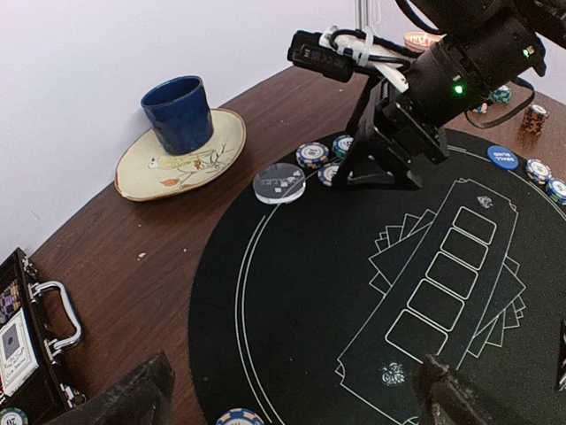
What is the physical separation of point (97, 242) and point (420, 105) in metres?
0.386

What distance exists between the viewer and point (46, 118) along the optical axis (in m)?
0.288

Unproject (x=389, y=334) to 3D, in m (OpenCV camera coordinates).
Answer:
(0.079, 0.090, 0.220)

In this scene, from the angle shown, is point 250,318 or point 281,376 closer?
point 281,376

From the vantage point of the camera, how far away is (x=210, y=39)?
426 mm

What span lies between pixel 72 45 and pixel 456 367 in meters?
0.543

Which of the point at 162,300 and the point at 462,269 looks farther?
the point at 162,300

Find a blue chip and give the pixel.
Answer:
(239, 416)

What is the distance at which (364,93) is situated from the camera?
0.913 feet

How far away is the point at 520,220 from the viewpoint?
26.7cm

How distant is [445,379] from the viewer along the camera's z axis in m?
0.073

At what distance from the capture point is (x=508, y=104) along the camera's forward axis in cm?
43.1

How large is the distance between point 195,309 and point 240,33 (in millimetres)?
471

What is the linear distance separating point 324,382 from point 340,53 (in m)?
0.251

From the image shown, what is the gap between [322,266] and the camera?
268 millimetres

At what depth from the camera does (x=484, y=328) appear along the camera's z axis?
20.6cm

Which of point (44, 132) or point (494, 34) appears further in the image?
point (44, 132)

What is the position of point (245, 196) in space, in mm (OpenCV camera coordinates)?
(-52, -29, 339)
